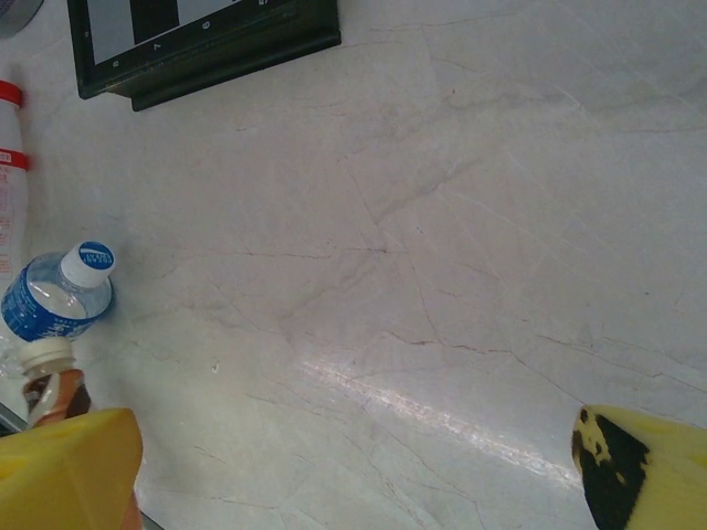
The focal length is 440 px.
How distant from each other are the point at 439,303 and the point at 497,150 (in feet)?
0.267

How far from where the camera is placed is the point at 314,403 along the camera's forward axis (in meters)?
0.275

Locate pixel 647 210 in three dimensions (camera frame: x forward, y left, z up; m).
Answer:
(0.181, -0.126, 0.024)

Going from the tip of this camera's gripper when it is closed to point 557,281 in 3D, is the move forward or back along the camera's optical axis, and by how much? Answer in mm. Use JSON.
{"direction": "forward", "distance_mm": 108}

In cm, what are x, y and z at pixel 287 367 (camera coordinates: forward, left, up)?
(28.1, 3.9, -6.5)

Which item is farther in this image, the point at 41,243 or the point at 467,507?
the point at 41,243

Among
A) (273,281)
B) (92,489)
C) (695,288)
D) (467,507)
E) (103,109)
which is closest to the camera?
(92,489)

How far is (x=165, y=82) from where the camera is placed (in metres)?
0.287

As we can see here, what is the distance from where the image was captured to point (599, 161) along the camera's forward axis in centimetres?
18.8

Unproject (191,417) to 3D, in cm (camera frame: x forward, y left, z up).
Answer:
(33.1, 12.0, -11.6)

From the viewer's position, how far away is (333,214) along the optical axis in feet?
0.833

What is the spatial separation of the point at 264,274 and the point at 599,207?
19.2cm

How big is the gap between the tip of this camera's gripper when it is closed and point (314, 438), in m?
0.201

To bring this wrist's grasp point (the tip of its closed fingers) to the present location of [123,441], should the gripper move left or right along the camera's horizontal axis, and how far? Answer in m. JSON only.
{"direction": "left", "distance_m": 0.047}

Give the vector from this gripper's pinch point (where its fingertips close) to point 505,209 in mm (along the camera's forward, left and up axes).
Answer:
(116, -74, 63)

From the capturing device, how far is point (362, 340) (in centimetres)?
25.3

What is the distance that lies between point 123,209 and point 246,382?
173 mm

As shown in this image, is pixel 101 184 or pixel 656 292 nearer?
pixel 656 292

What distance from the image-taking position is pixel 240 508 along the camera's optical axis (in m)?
0.316

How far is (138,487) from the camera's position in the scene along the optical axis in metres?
0.373

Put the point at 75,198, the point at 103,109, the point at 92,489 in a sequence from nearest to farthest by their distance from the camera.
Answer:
the point at 92,489
the point at 103,109
the point at 75,198

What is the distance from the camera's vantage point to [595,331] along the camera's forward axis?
0.640 ft

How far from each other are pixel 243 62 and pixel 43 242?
0.285 m

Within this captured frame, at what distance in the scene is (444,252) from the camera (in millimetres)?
225

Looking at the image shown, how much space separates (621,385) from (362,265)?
13.8 centimetres

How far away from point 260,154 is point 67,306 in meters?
0.185

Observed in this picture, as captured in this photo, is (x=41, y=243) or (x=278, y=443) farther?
(x=41, y=243)
